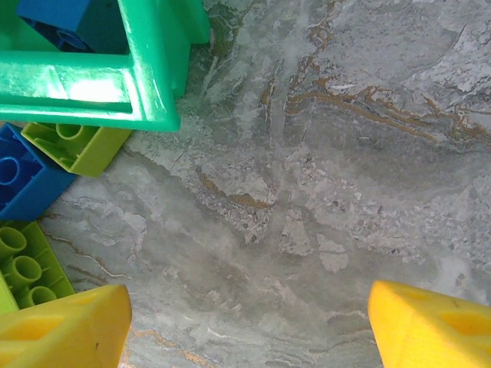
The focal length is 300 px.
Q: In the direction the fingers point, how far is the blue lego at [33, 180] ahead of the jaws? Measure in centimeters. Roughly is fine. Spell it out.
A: five centimetres
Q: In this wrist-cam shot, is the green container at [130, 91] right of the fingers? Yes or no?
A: no
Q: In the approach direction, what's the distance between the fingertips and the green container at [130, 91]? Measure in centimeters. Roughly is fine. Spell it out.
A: four centimetres
